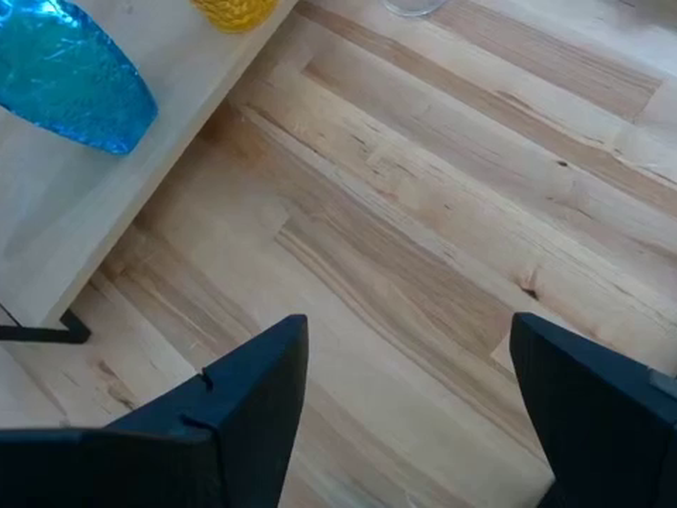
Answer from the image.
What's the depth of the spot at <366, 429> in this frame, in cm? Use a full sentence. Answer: The camera is separated from the spot at <366, 429> by 28.9 cm.
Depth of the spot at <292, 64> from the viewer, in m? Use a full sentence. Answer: From where the picture was taken, the spot at <292, 64> is about 0.375 m away.
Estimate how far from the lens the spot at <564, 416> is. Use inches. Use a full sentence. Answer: The spot at <564, 416> is at a depth of 3.2 in.
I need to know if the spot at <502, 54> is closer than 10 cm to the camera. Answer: no
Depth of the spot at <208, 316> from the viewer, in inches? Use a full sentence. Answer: Measured from the camera, the spot at <208, 316> is 13.4 in away.
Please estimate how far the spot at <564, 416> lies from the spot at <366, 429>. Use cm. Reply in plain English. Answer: Straight-line distance, the spot at <564, 416> to the spot at <366, 429>: 22.6 cm.
